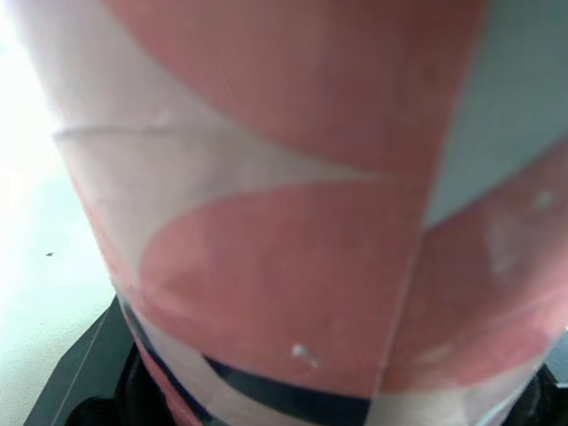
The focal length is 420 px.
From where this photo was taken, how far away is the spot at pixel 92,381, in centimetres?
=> About 6.0 centimetres
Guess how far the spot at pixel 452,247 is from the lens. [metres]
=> About 0.043 metres
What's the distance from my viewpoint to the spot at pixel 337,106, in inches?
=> About 1.5 inches
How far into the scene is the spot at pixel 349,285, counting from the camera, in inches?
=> About 1.7 inches
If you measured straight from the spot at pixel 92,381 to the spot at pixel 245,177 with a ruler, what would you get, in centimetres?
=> About 4.1 centimetres
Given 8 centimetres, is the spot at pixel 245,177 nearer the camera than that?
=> Yes
